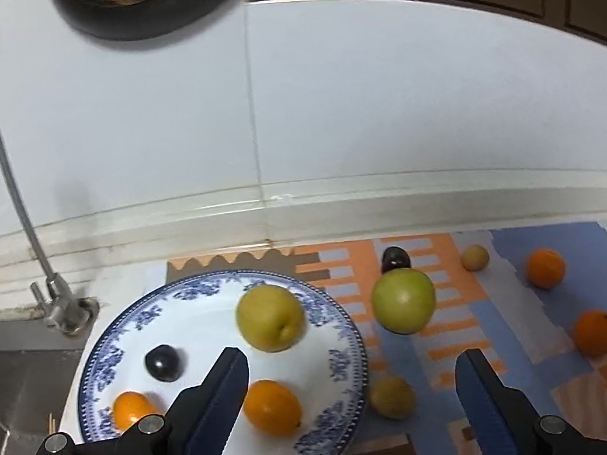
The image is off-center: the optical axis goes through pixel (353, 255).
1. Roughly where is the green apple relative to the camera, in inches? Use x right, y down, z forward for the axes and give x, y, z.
(1.4, 1.1, 9.9)
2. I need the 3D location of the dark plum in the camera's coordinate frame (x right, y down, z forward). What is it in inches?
(-5.2, 2.8, 8.6)
